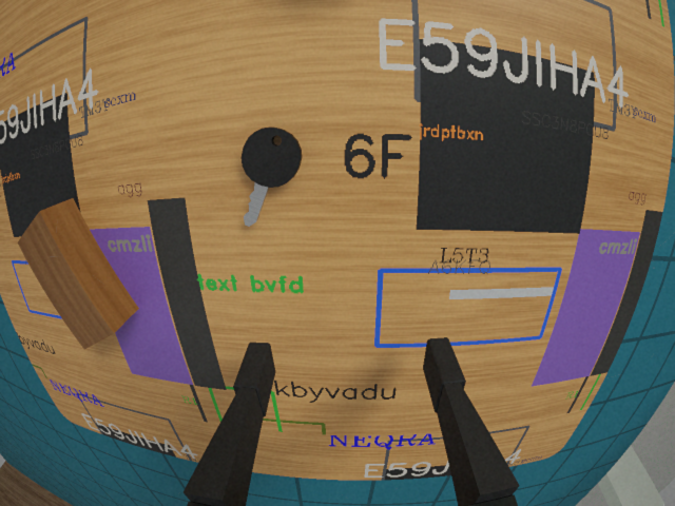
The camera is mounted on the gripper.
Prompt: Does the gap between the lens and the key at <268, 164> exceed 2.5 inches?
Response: Yes

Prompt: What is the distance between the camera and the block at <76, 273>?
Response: About 4.8 inches

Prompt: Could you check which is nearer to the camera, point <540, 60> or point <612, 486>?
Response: Point <540, 60>

